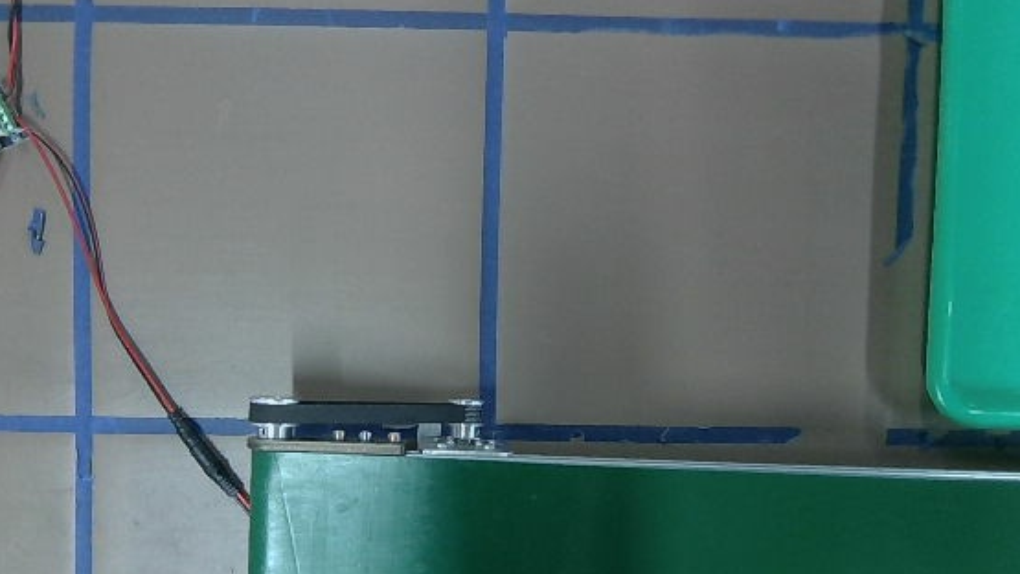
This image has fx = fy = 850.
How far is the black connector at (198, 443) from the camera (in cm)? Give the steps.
True span ≈ 6.3 cm
Edges: (173, 412), (239, 495)
Span in the image = √((239 − 173)² + (495 − 412)²) = 106 px
Depth = focal length × true span ÷ span in the image = 850 × 6.3 ÷ 106 = 50.5 cm
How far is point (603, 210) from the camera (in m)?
0.500
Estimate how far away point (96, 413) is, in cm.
50.4
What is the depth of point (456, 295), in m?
0.502
